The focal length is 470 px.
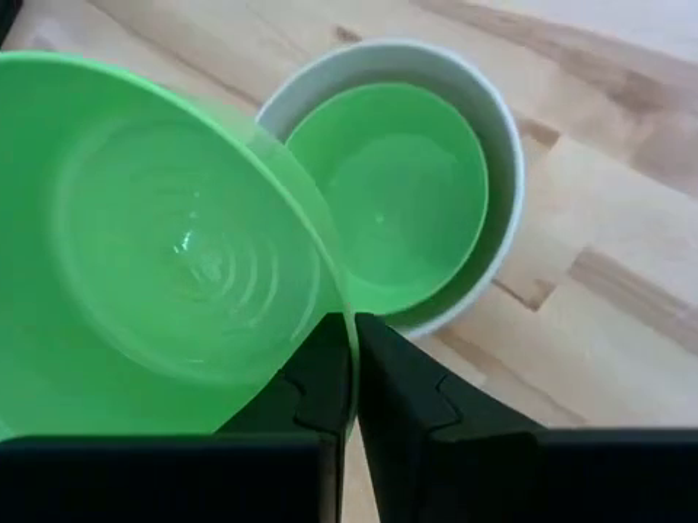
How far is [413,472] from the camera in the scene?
0.067 metres

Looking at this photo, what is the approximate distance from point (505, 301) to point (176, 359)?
7.22 inches

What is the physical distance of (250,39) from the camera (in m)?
0.348

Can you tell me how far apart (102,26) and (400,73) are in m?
0.329

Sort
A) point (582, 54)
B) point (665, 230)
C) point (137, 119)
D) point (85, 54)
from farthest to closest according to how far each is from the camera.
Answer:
point (85, 54), point (582, 54), point (665, 230), point (137, 119)

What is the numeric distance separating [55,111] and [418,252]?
20.0cm

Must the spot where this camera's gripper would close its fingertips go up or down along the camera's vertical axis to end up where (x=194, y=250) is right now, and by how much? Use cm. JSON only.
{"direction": "up", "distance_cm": 2.1}

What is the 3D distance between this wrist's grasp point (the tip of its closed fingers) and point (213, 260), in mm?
58

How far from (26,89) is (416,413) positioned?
110mm

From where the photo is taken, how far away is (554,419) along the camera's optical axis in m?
0.253

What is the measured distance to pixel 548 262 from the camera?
0.857ft

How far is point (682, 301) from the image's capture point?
23.8cm

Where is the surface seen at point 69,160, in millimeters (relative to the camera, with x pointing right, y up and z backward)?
(-79, 29, -128)

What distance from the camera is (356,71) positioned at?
245 millimetres

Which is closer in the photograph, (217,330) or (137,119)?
(137,119)

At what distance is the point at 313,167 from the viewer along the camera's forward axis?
284 mm

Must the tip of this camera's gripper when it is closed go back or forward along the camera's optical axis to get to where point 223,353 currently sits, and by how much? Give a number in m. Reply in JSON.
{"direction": "forward", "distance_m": 0.039}

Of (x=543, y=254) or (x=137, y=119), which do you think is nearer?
(x=137, y=119)

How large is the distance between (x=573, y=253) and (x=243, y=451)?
0.256 metres

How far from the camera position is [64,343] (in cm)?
14.2

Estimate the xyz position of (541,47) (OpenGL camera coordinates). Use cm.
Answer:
(10.7, 12.0, -27.3)

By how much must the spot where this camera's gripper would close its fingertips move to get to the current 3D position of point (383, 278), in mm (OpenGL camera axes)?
(17, 8, -170)

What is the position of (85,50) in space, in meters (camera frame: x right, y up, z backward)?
(-0.244, 0.195, -0.418)

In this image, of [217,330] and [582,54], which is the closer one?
[217,330]

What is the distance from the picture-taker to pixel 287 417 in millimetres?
62

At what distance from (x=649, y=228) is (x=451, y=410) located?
0.750 feet

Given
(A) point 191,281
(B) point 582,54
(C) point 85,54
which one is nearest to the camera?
(A) point 191,281
